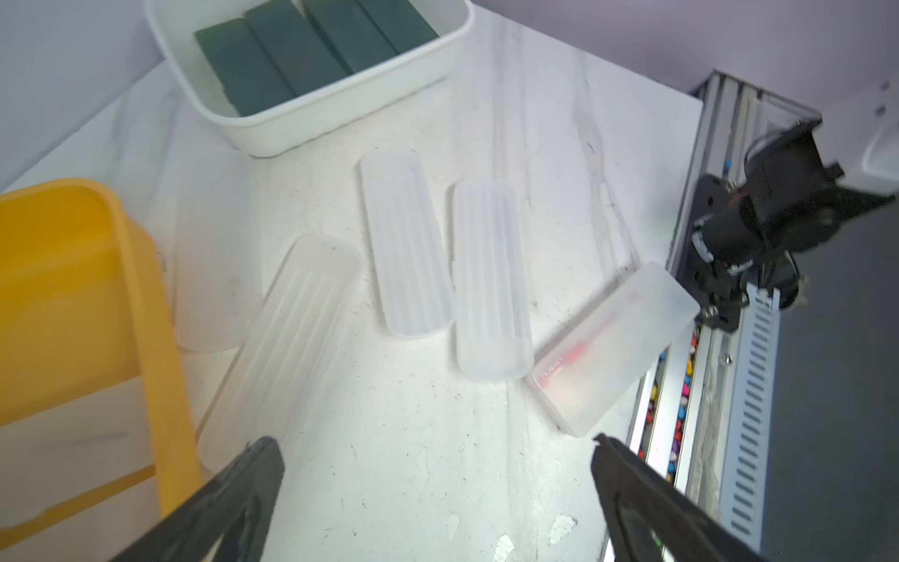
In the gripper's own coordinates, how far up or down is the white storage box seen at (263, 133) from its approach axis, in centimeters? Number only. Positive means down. -6.3
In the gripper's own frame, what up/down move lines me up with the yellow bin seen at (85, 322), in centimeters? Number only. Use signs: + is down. 8.4
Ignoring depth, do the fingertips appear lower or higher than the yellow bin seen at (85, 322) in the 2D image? lower
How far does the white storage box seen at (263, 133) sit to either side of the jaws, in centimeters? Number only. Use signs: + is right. -19.6
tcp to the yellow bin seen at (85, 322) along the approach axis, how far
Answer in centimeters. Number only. 18.7
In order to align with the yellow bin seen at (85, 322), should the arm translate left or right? left
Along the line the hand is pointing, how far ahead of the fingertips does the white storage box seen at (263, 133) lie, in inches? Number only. 12.3
